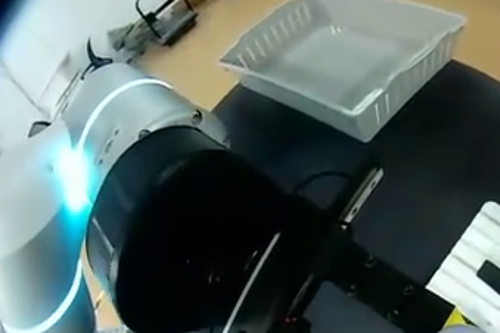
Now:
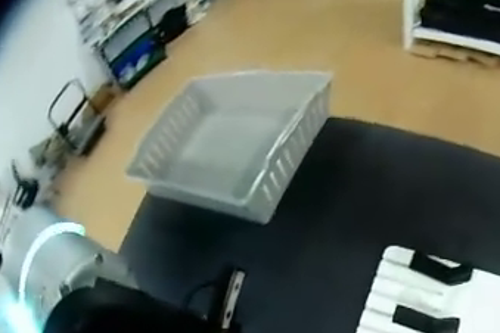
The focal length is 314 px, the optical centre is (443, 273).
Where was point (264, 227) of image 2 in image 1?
[363, 146]
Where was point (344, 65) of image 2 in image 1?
hidden
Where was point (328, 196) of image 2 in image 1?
[438, 135]
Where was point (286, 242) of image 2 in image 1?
[384, 167]
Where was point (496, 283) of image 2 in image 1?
out of view
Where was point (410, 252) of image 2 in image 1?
out of view
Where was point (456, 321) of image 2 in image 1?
out of view
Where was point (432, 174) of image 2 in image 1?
out of view
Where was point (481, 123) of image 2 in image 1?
out of view
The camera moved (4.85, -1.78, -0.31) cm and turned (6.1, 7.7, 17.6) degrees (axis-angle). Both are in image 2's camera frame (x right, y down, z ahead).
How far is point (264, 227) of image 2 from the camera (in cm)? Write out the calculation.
Match in image 1: (363, 146)
Lens distortion: too large to triangulate
Depth ≈ 36.5 cm
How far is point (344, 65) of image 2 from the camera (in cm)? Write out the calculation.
Match in image 1: hidden, so can't triangulate
Depth ≈ 155.0 cm
